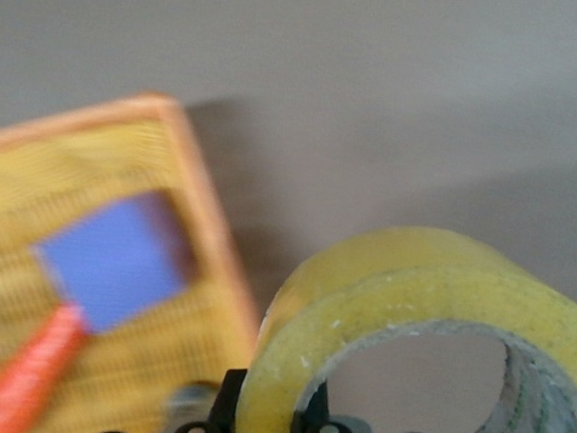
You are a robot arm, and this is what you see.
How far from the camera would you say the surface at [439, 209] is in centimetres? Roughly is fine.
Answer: 32 cm
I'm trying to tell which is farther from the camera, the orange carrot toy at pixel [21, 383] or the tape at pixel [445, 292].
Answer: The orange carrot toy
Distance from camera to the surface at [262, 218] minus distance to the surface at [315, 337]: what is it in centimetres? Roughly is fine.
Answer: 20 cm
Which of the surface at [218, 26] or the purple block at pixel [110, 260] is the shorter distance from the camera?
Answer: The purple block at pixel [110, 260]
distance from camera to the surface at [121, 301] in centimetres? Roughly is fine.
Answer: 27 cm
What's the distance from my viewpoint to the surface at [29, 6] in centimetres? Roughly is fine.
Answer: 31 cm
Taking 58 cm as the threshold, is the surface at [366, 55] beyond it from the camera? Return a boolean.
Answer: False
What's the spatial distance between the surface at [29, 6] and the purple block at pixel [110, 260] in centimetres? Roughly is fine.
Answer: 18 cm
